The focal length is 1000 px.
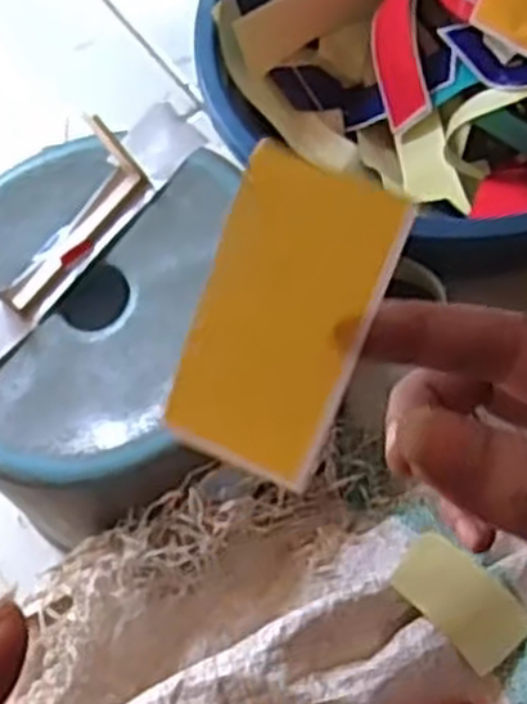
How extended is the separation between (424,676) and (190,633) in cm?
12.9

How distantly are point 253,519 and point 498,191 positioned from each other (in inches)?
10.52

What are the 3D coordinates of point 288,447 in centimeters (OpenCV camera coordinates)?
(0.7, 2.5, 26.2)

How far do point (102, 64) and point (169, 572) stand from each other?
0.487m

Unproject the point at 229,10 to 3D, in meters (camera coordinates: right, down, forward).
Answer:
(-0.023, -0.233, 0.682)

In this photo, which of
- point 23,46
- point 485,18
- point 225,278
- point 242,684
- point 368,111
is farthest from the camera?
point 23,46

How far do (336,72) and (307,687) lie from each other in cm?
46.3

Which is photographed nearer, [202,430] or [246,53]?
[202,430]

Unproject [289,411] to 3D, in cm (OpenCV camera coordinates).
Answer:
(0.7, 1.5, 26.0)

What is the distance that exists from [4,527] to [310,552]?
260 millimetres

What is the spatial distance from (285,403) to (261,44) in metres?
0.493

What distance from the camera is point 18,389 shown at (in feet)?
1.866

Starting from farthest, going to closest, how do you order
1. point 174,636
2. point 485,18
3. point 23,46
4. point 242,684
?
point 23,46 → point 485,18 → point 174,636 → point 242,684

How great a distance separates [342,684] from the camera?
508 millimetres

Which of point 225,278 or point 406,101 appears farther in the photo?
point 406,101

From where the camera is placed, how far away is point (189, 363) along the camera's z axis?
262mm

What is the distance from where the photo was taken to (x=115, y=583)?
1.769 feet

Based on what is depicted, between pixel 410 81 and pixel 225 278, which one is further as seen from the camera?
pixel 410 81

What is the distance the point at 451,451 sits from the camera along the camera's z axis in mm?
231

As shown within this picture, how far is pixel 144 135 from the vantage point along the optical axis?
0.613 metres

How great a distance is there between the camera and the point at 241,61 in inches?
26.85

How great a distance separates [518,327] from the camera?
24.9cm

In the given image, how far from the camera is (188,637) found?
1.818 feet
